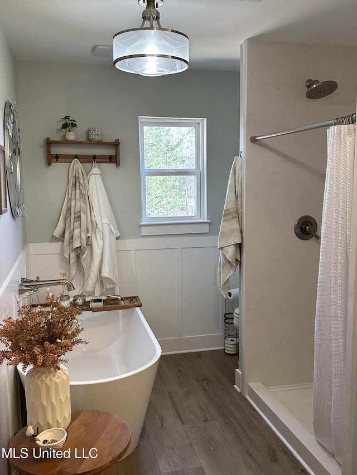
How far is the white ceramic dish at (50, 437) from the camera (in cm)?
174.6
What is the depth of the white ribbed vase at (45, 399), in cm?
180.1
